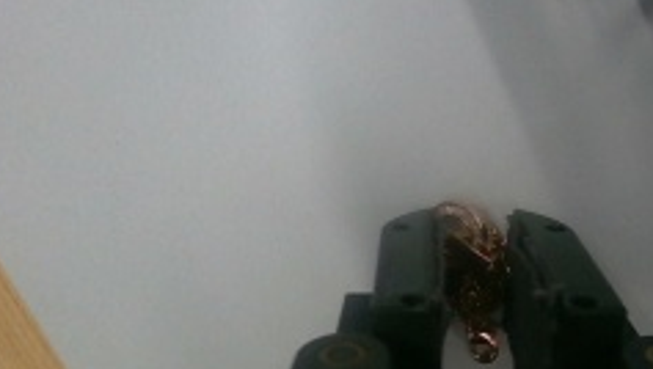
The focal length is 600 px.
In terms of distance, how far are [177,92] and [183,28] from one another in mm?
11

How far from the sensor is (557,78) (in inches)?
3.95

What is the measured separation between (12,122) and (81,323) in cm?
3.8

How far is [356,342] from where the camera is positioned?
0.240ft

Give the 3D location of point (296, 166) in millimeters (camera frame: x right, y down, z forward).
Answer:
(-5, -3, 110)

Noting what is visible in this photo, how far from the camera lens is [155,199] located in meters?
0.115

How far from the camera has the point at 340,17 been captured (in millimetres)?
105

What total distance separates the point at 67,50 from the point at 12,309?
0.058 meters

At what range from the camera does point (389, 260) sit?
0.082 metres

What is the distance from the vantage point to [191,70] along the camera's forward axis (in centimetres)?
11.1

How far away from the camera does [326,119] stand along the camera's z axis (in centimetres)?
10.8

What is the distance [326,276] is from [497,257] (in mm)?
36

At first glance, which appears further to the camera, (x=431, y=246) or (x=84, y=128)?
(x=84, y=128)

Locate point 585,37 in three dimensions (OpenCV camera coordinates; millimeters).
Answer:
(44, -25, 99)

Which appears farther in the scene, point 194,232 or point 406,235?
point 194,232

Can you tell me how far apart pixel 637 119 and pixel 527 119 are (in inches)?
0.75

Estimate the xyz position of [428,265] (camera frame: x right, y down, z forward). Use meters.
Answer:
(0.014, 0.011, 0.079)

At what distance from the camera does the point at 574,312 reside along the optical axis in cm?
6.8

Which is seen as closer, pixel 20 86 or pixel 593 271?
pixel 593 271

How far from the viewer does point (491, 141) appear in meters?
0.104

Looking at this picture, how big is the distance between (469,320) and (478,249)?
0.011 metres
